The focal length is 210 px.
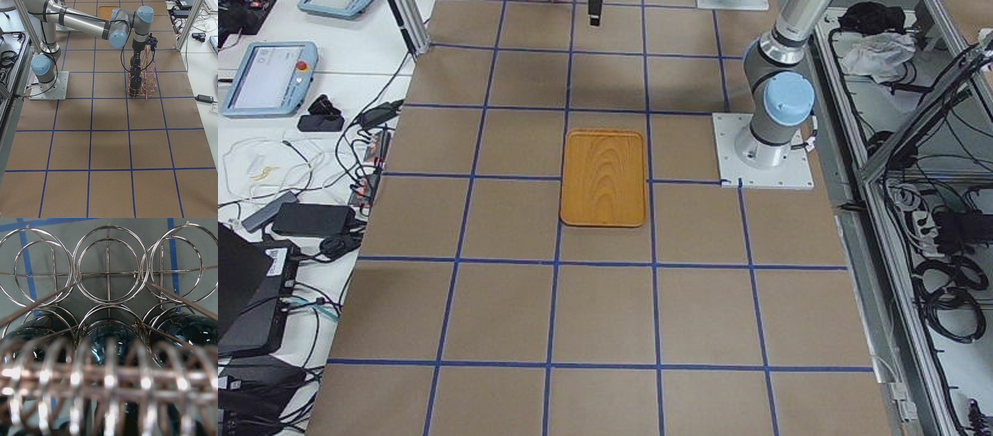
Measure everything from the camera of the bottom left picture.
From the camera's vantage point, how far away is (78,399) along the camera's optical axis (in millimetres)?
109

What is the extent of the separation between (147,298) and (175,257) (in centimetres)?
7.8

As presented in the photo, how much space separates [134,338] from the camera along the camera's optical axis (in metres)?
0.200

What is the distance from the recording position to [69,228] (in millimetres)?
332

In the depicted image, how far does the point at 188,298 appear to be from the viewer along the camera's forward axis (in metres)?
0.354

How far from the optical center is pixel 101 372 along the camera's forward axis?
10.9 cm

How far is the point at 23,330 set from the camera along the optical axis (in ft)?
0.672

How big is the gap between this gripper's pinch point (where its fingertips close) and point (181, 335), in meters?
0.088

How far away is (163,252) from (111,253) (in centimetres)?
8.4

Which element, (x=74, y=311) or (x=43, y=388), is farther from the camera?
(x=74, y=311)

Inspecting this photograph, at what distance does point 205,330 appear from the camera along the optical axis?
0.193m

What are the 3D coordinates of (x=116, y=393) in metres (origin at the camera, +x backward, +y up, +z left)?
(-0.104, -0.033, -0.004)

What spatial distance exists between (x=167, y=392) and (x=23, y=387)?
0.079m

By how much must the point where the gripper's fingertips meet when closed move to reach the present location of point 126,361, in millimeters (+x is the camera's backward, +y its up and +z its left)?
(-22, 28, -4)

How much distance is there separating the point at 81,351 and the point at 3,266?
0.782 feet

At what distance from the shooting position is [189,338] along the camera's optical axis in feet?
0.644

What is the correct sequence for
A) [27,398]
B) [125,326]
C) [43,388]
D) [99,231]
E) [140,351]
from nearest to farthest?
[43,388], [27,398], [140,351], [125,326], [99,231]

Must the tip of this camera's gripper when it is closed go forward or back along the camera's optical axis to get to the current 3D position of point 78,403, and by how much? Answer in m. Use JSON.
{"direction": "back", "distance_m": 0.051}

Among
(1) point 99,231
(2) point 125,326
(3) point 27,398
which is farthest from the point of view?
(1) point 99,231

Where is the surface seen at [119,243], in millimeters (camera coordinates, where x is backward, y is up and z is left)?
(-337, 134, -17)

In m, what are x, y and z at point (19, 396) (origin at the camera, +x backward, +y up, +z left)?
(-0.103, -0.034, 0.044)

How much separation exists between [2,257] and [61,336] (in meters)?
0.201

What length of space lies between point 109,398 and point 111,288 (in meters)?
0.264

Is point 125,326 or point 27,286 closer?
point 125,326

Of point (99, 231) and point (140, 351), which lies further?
point (99, 231)

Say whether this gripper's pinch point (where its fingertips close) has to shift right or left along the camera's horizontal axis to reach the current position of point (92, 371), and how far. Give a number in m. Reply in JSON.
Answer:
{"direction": "left", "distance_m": 0.019}

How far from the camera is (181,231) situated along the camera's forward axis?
1.103ft
